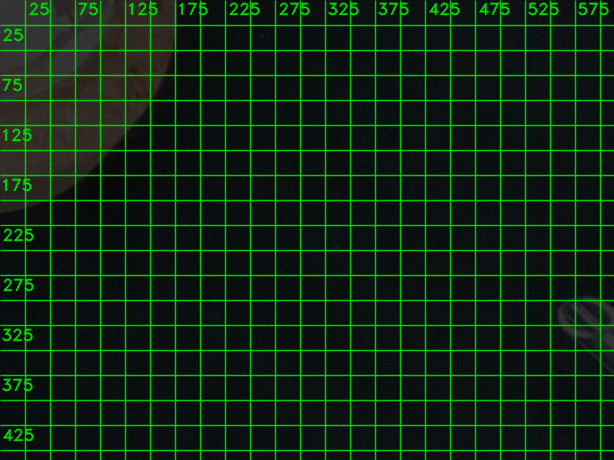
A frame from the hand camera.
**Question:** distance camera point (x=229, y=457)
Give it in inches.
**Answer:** 10.0 inches

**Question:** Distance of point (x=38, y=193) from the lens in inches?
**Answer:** 9.4 inches

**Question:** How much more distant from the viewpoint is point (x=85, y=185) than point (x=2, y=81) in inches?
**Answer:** 1.4 inches

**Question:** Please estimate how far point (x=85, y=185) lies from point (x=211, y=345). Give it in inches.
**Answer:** 1.7 inches

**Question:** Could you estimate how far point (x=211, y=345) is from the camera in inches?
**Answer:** 10.2 inches

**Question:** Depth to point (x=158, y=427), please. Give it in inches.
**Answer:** 9.8 inches

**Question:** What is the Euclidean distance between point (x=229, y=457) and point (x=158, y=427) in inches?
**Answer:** 0.7 inches

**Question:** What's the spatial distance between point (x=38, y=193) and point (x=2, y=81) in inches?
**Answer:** 1.1 inches

